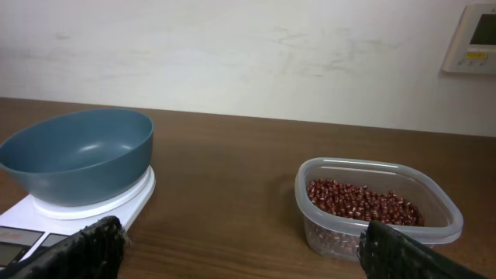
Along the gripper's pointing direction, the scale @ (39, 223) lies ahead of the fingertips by 15.0 cm.
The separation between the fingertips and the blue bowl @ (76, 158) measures 37.2 cm.
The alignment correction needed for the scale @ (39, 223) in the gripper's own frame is 24.2 cm to the left and 13.9 cm down.
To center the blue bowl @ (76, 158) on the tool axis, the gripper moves 25.3 cm to the left and 10.9 cm down.
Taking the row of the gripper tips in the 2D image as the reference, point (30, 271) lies below it.
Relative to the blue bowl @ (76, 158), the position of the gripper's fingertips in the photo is lower.
